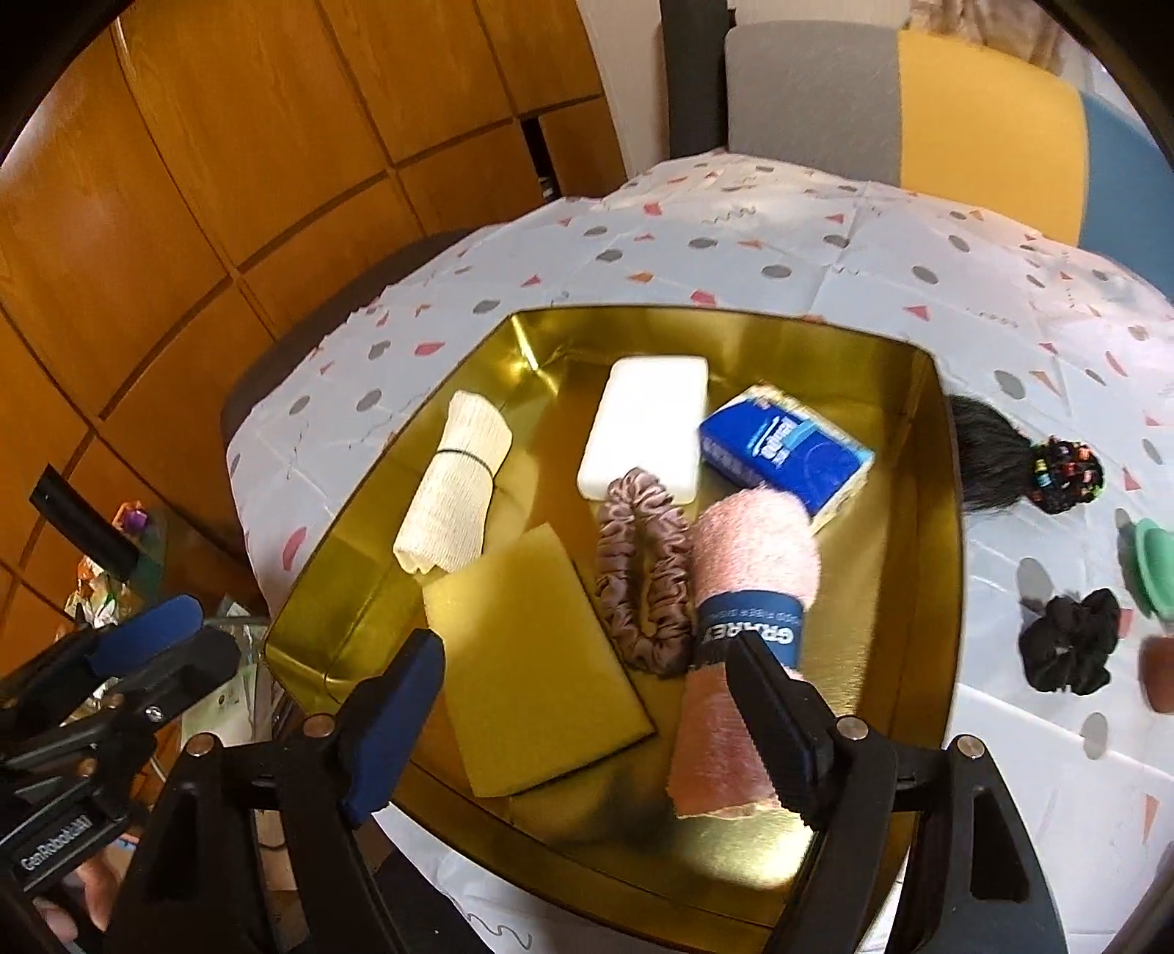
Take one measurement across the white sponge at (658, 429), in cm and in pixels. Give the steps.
Physical size: about 5.5 cm
Edges: (594, 423), (697, 434)
Size in the image = sqrt((697 - 594)^2 + (434 - 423)^2) = 104 px
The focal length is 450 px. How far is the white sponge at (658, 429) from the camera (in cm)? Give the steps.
Distance from the camera = focal length * physical size / size in the image = 450 * 5.5 / 104 = 23.8 cm
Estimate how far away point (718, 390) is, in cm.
26.7
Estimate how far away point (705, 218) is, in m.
0.439
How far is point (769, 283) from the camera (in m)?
0.332
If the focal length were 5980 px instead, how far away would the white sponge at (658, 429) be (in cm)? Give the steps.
Distance from the camera = focal length * physical size / size in the image = 5980 * 5.5 / 104 = 316.2 cm
